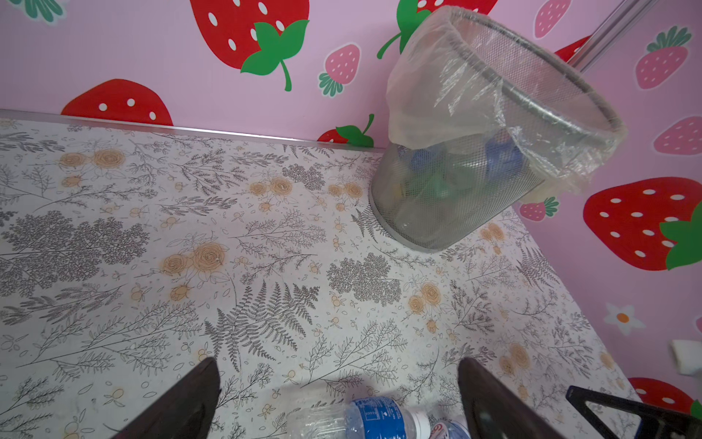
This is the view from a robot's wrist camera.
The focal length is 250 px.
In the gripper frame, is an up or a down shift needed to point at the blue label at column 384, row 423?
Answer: down
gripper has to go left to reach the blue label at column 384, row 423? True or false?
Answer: False
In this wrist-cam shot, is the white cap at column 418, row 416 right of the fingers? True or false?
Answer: True
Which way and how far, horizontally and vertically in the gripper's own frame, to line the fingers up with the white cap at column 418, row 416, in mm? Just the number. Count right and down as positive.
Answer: [88, 225]
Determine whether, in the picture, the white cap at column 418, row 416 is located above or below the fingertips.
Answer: Below
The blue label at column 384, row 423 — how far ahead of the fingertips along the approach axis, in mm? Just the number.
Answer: 81
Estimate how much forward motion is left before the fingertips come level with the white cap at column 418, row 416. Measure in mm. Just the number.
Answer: 100
